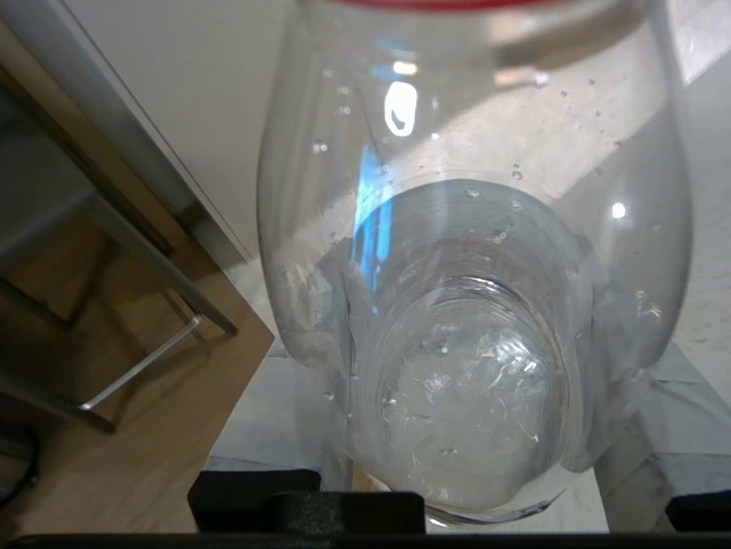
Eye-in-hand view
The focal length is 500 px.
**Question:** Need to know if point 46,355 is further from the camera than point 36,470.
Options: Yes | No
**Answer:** Yes

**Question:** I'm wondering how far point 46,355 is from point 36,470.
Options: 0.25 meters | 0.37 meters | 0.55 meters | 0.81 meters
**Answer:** 0.37 meters

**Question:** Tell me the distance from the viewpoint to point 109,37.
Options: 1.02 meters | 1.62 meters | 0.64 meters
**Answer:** 1.02 meters

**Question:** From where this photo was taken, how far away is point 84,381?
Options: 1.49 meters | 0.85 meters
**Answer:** 1.49 meters

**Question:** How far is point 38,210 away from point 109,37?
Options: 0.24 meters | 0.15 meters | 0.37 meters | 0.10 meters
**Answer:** 0.37 meters

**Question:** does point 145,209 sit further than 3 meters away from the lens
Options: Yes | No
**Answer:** No

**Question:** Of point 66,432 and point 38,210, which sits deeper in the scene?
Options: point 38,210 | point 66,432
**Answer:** point 66,432

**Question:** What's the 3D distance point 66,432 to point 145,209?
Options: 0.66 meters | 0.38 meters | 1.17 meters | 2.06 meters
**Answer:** 0.66 meters

